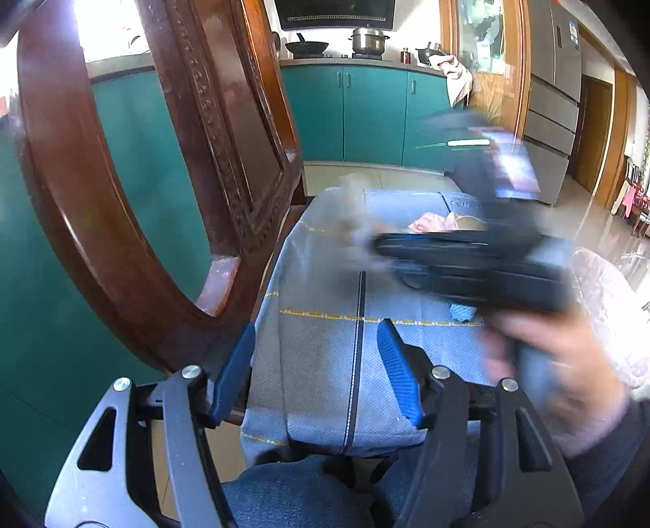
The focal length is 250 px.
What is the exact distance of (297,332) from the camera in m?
0.25

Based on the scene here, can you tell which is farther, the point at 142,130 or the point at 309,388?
the point at 142,130

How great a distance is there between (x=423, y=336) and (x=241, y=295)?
0.600 ft

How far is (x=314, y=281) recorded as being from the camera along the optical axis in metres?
0.30

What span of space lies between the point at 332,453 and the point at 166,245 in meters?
0.61

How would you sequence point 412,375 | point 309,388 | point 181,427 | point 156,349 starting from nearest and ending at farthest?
point 181,427, point 412,375, point 156,349, point 309,388

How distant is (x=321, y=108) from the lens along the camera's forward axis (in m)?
1.42

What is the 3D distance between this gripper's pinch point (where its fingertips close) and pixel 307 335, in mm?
124

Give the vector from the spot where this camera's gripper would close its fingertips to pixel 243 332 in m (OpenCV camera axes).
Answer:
(-0.030, -0.005, -0.032)

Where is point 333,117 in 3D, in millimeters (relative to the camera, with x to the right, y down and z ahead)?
(122, -950, 1455)

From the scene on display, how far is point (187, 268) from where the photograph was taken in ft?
2.20

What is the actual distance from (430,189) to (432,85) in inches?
28.48

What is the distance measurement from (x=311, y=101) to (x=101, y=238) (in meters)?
1.68

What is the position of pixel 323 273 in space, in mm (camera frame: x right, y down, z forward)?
(11, 15, 313)

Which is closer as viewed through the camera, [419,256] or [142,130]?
[419,256]

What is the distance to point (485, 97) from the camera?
3.249ft

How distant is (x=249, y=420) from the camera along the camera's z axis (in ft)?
0.56

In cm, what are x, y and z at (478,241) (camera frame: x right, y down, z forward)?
(7.5, -0.9, 9.6)

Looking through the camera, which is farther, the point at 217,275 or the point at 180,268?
the point at 180,268

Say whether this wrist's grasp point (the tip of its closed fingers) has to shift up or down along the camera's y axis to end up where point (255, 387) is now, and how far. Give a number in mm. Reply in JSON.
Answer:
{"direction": "down", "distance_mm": 69}

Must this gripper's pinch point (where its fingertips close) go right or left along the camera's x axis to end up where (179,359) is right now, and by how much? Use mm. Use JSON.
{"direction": "left", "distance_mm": 70}

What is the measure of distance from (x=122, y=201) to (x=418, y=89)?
1.75 meters

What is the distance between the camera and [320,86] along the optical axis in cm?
131.3

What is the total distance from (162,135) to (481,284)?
655 mm

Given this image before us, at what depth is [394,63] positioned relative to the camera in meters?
1.14

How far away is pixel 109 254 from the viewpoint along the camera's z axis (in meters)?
0.07

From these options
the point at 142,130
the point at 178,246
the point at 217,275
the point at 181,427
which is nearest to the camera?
the point at 181,427
